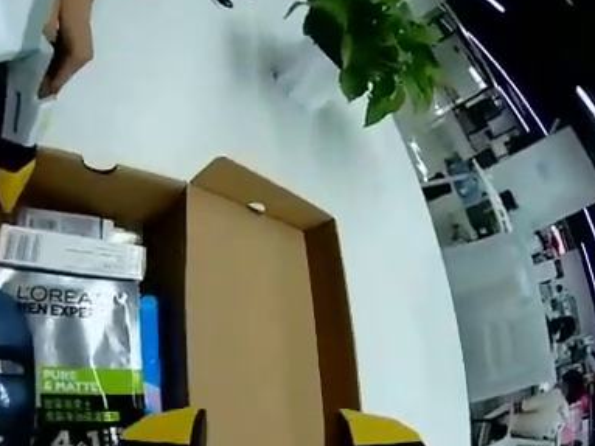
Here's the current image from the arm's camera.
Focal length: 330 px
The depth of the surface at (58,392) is 14.3 cm.
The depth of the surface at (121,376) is 18.0 cm.
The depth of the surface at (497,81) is 470.5 cm.
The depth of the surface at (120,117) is 34.5 cm.
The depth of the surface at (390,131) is 103.6 cm.
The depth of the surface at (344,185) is 63.1 cm.
